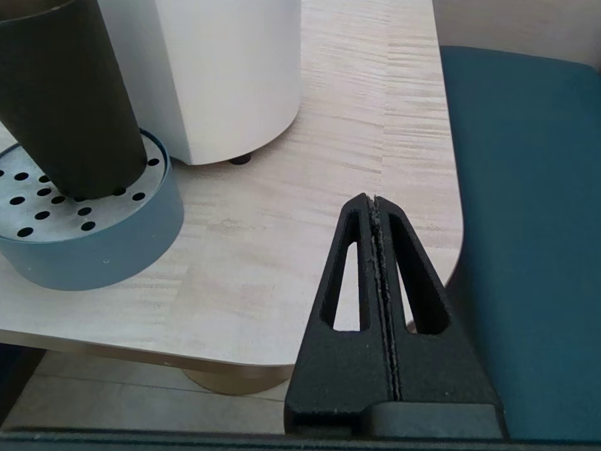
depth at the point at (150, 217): 265 mm
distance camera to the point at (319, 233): 296 mm
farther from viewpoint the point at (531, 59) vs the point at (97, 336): The point at (531, 59)
